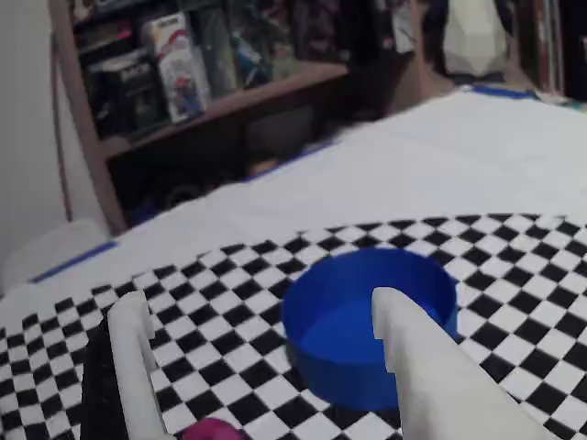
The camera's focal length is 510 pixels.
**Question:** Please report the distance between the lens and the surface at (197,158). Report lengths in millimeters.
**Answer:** approx. 1198 millimeters

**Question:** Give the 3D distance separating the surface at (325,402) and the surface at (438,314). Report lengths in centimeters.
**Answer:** approx. 9 centimeters

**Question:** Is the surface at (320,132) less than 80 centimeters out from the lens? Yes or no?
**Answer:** no

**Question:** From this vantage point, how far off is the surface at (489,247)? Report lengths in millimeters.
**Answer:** approx. 370 millimeters

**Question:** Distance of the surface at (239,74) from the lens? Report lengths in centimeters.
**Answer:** approx. 97 centimeters

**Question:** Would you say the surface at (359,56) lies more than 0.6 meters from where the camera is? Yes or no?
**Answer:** yes

